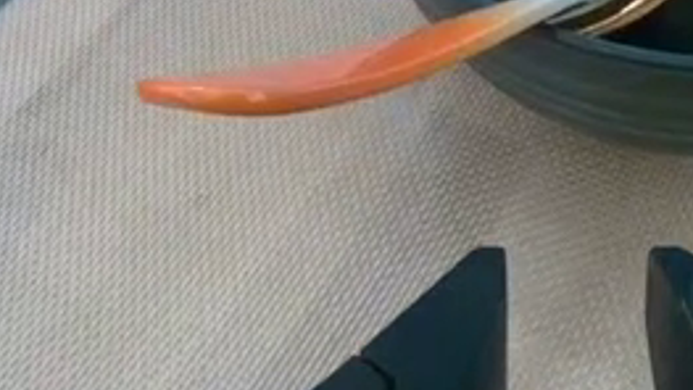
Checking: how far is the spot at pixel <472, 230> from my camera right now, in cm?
20.0
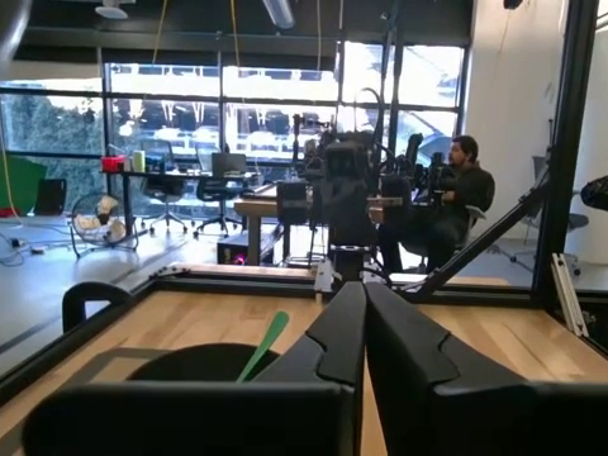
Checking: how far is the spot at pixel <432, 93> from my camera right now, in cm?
413.7
